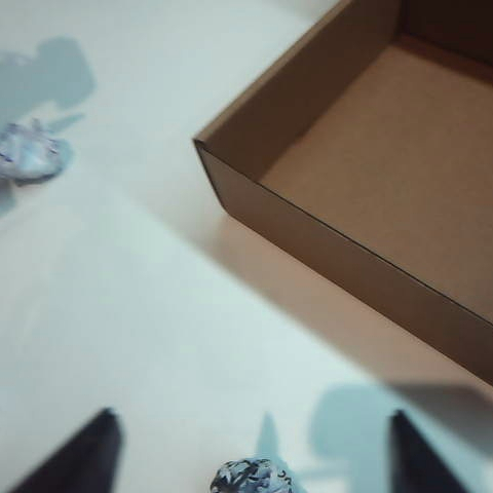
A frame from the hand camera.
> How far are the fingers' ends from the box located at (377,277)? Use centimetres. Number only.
11.3
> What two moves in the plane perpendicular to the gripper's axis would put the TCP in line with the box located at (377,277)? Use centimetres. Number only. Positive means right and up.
3.9, -3.4
